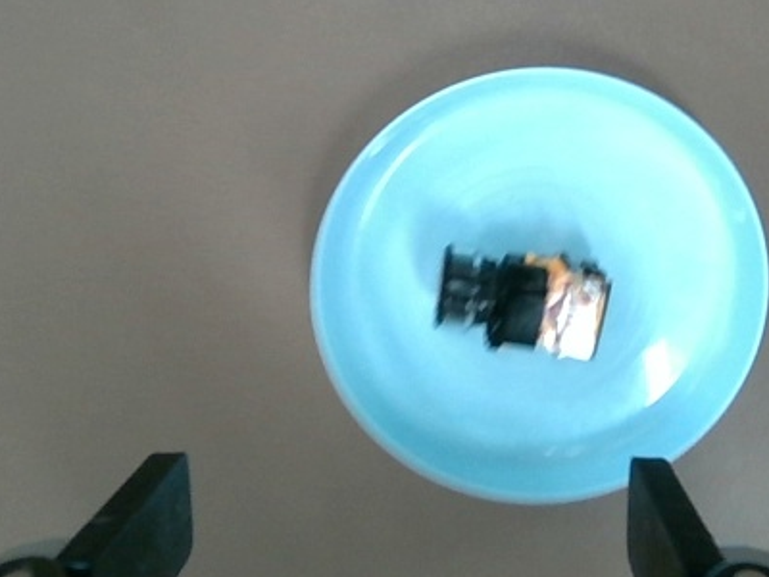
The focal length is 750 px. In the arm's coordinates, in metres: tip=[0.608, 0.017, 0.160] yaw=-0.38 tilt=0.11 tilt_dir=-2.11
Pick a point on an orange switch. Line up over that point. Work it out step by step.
Orange switch: pixel (527, 302)
Going straight down, the gripper lands at: (436, 302)
Offset right in the picture: about 0.036 m
Offset up in the picture: about 0.001 m
Picture right, in the arm's axes = (cos(yaw), sin(yaw)) = (cos(-0.38), sin(-0.38)) = (0.929, -0.371)
Picture up, in the arm's axes = (-sin(yaw), cos(yaw)) = (0.371, 0.929)
Move = offset right * picture right + offset up * picture up = 0.036 * (0.929, -0.371) + 0.001 * (0.371, 0.929) = (0.034, -0.012) m
Target = tip + move = (0.608, 0.017) + (0.034, -0.012) = (0.642, 0.005) m
Length of the move = sqrt(0.034^2 + (-0.012)^2) = 0.036 m
Already lined up (within 0.02 m)? 0.036 >= 0.02, so no
